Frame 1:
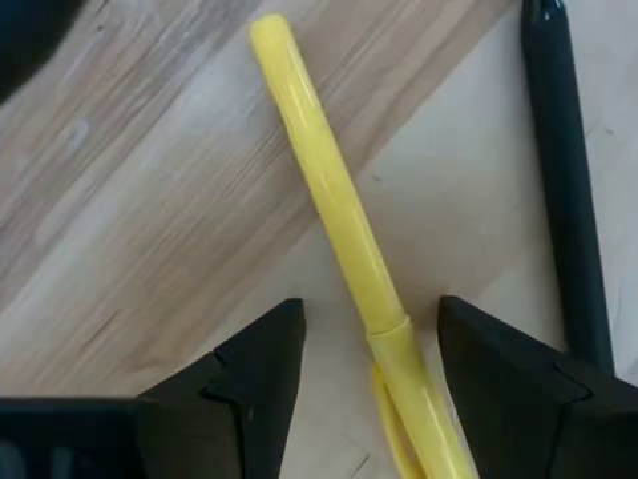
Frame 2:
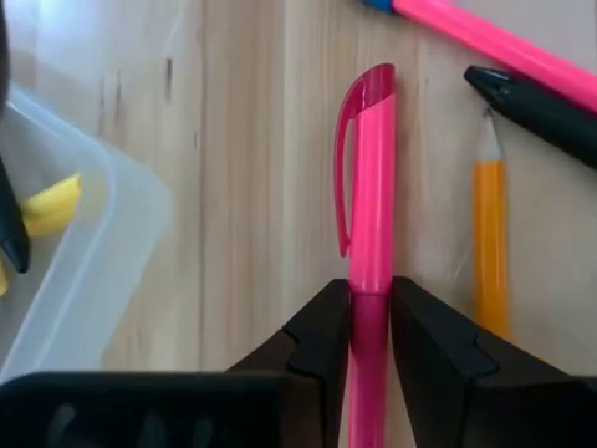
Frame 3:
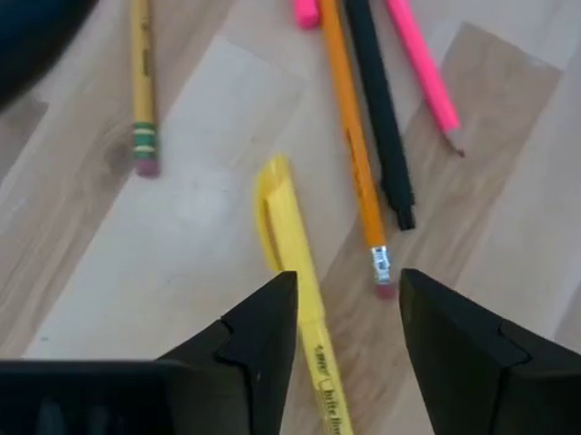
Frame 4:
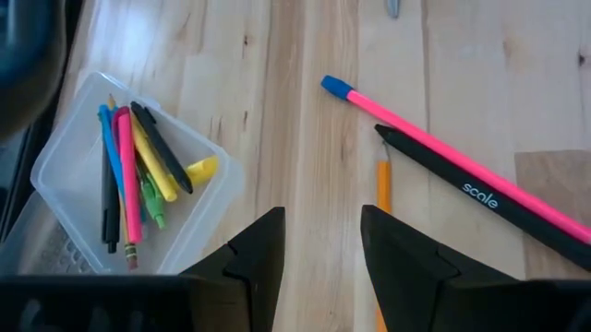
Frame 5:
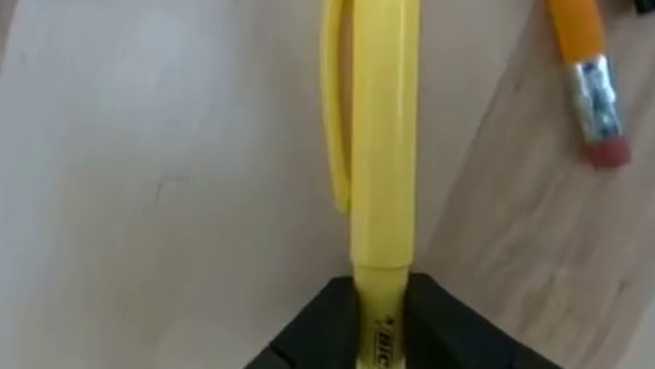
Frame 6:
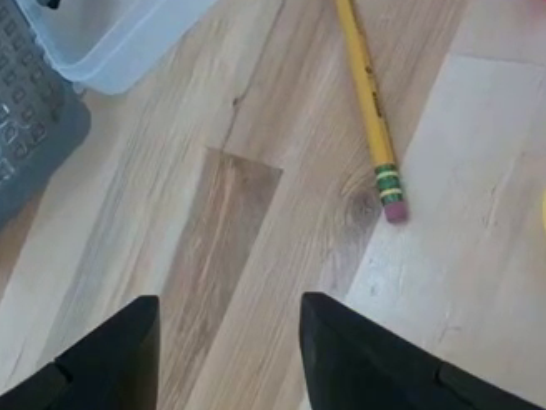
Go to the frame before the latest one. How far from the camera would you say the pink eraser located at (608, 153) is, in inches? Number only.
3.5
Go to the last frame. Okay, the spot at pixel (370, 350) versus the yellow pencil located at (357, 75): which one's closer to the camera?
spot at pixel (370, 350)
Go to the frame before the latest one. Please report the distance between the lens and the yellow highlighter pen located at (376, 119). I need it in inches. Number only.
3.2
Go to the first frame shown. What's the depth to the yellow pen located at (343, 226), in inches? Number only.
3.8
